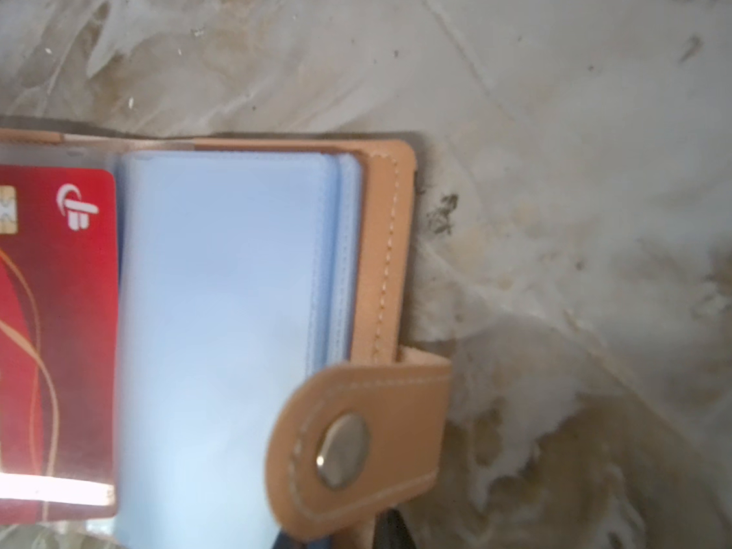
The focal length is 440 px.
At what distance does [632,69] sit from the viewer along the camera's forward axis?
87 mm

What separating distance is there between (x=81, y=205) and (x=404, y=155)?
0.270 feet

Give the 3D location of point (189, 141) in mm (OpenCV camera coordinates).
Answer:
(-48, -33, 116)

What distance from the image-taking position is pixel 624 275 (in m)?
0.085

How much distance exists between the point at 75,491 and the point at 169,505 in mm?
28

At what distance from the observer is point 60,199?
0.355 ft

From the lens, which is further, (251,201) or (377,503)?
(251,201)

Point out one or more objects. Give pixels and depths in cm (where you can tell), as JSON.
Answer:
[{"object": "tan cover", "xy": [390, 236], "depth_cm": 9.3}, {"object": "snap strap", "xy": [343, 440]}]

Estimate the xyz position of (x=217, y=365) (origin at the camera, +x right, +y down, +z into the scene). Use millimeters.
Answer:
(-35, 20, 100)

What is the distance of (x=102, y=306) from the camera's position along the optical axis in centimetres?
10.9

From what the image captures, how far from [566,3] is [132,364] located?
0.124m

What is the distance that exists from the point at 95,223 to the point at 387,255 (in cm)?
7.6

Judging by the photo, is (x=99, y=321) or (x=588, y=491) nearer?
(x=588, y=491)

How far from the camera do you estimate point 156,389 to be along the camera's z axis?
0.346ft

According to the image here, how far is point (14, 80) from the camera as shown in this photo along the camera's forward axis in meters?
0.139

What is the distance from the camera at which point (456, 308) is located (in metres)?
0.094

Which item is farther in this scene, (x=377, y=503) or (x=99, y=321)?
(x=99, y=321)

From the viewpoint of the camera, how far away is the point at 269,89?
0.111 meters
